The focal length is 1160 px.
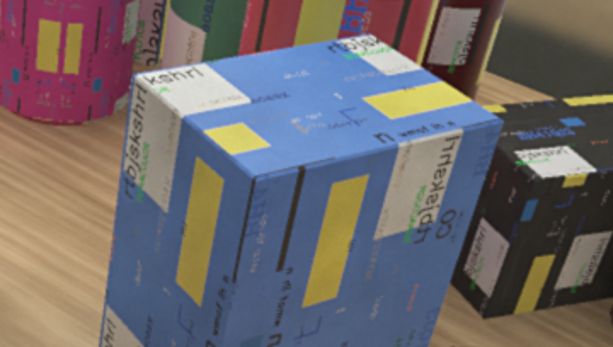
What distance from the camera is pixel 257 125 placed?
0.34 meters

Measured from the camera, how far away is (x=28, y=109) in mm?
617

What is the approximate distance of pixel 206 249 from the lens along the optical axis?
33.7 cm

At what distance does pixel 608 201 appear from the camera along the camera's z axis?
542 mm

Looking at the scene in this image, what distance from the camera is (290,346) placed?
36.3cm

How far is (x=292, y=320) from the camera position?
35.6 centimetres
